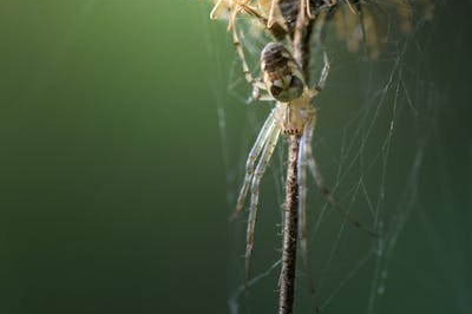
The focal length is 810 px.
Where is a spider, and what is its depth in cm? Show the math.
Location: (279, 124)
Edges: (246, 275), (283, 46)
Size in the image = √((283 − 246)² + (275 − 46)²) = 232 px
Actual size ≈ 1.5 cm
Distance = focal length × actual size / size in the image = 810 × 1.5 / 232 = 5.2 cm
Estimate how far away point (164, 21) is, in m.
0.068
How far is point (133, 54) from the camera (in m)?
0.067
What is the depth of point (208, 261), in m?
0.072
